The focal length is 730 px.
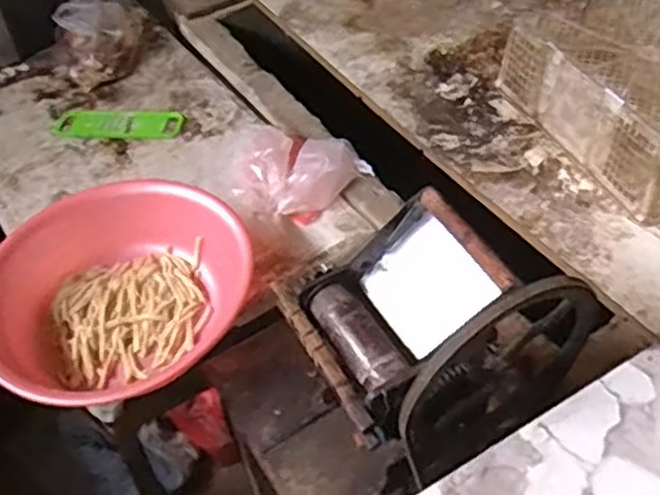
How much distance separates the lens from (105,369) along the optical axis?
1.132 meters

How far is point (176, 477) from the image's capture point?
158.8cm

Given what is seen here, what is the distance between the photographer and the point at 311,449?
3.325 ft

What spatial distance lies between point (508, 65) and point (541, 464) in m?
0.946

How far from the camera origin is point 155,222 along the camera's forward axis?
4.078 feet

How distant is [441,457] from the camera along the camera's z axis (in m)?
0.891

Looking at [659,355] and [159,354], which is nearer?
[659,355]

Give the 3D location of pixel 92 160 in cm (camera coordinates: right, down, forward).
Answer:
(-49.1, -18.0, 149.9)

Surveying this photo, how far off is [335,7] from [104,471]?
1216 millimetres

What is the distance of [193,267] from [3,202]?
1.431 feet

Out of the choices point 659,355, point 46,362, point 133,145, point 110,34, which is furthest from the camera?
point 110,34

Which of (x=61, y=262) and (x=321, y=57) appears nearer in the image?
(x=61, y=262)

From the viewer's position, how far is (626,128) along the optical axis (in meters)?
1.188

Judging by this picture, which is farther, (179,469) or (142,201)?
(179,469)

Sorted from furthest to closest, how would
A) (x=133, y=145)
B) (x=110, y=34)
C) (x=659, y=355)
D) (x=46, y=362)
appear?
(x=110, y=34), (x=133, y=145), (x=46, y=362), (x=659, y=355)

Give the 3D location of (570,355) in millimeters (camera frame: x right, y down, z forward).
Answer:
(288, 128, 873)

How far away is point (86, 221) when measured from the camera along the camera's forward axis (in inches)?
48.20

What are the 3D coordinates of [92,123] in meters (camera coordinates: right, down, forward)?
(-0.514, -0.268, 1.563)

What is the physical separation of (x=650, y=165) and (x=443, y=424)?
0.630m

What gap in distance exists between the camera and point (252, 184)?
4.454ft

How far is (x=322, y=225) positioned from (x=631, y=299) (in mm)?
526

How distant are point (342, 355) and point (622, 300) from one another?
52.3 centimetres

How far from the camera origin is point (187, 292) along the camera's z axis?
1210 mm
